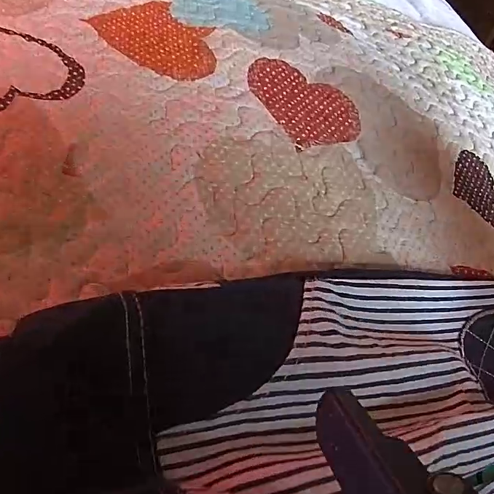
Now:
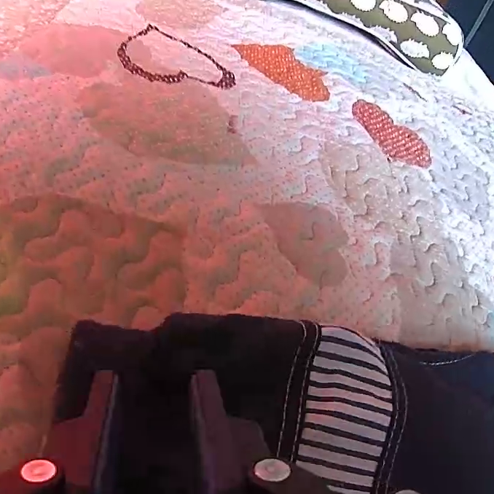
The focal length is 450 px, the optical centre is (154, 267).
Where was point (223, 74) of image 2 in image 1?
[69, 72]
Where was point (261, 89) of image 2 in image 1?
[119, 82]
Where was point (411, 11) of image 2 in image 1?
out of view
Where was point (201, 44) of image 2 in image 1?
[47, 30]
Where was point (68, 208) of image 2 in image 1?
out of view
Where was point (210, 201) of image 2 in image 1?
[36, 308]
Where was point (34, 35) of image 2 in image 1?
out of view
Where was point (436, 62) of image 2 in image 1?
out of view
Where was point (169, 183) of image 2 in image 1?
out of view
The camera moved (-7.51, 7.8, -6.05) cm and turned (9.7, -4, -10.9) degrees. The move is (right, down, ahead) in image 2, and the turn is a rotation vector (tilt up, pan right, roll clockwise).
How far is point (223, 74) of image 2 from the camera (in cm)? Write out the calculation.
Same point in image 1: (69, 72)
Lens distortion: too large to triangulate
Depth ≈ 35.8 cm
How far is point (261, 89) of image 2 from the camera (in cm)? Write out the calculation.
Same point in image 1: (119, 82)
Lens distortion: too large to triangulate
Depth ≈ 35.3 cm
